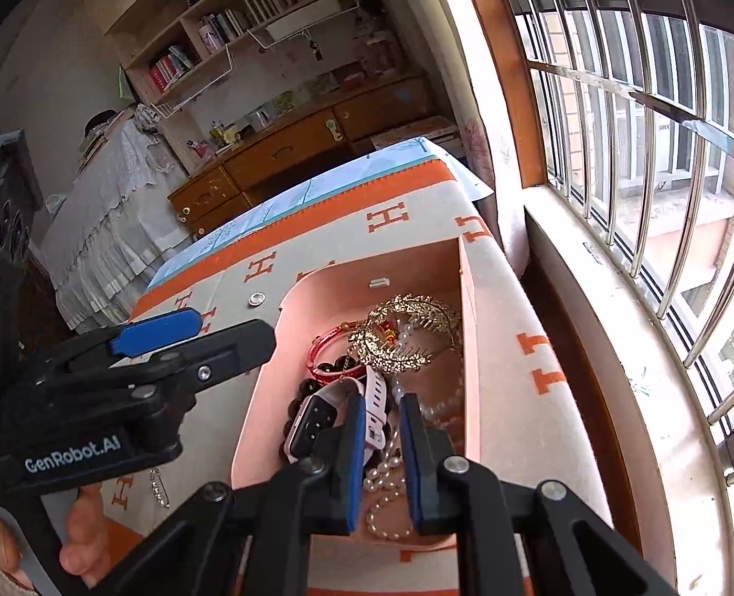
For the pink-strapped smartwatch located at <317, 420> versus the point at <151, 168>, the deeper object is the point at <151, 168>.
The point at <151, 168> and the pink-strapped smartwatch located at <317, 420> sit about 163 cm from each other.
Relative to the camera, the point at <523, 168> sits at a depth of 84 cm.
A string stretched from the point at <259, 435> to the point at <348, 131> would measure 112 cm.
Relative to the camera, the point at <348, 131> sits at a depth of 106 cm.
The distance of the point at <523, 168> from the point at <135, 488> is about 111 cm.
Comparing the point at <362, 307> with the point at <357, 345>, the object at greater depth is the point at <362, 307>.
